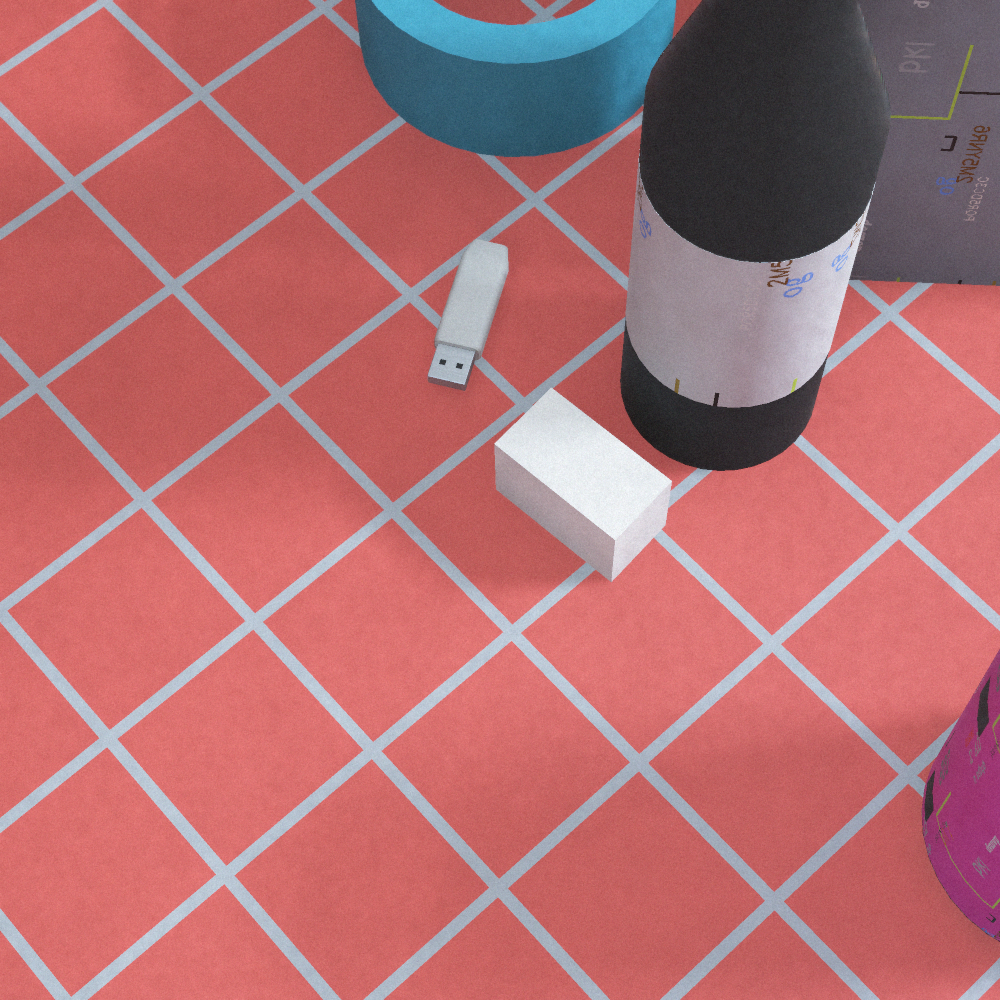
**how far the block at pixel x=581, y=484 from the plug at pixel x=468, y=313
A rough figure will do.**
8 centimeters

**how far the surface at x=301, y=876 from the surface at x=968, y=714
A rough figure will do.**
18 centimeters

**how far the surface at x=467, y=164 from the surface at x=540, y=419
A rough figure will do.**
12 centimeters

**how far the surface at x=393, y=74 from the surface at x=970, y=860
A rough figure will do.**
30 centimeters

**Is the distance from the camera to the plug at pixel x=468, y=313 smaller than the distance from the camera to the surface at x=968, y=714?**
no

